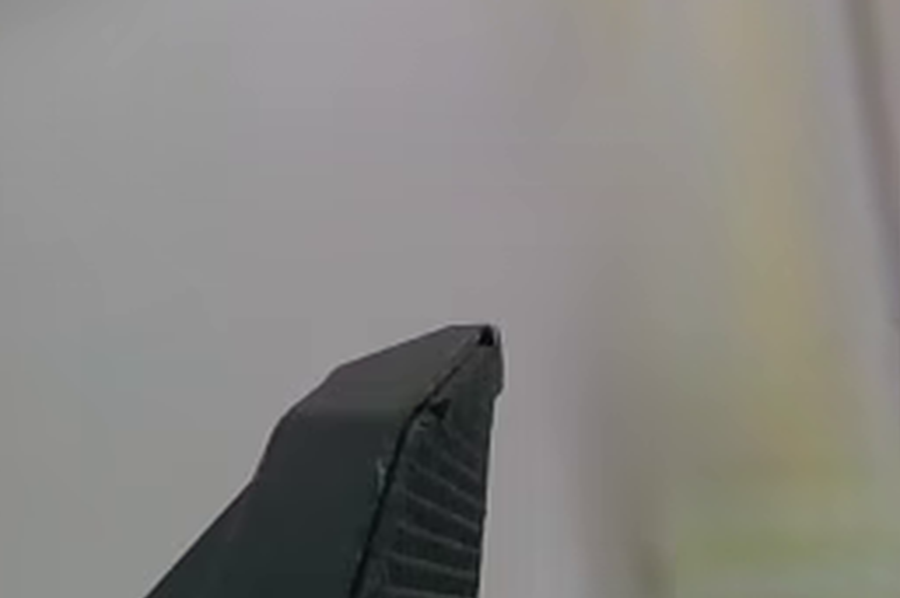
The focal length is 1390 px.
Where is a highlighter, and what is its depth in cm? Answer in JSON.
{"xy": [761, 176], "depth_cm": 15.4}
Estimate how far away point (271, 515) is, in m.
0.070
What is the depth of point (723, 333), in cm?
14.5
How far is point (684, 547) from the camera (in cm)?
13.4
